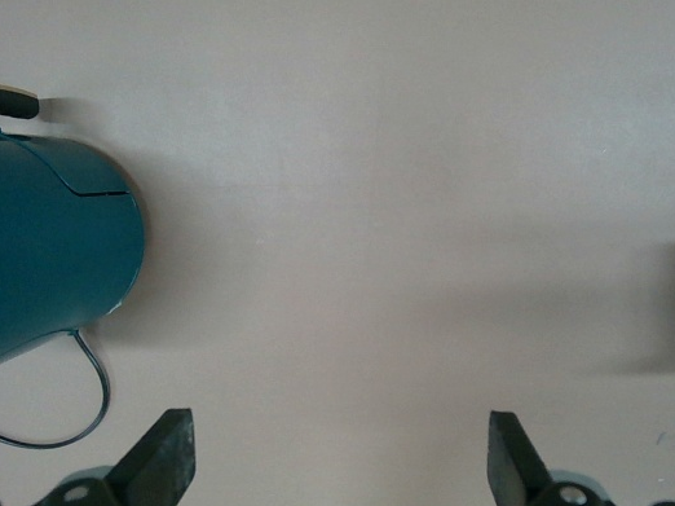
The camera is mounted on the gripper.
Distance between end-effector fingertips and the large dark teal container near (48,219)?
A) 9.7 inches
B) 16.1 inches
B) 16.1 inches
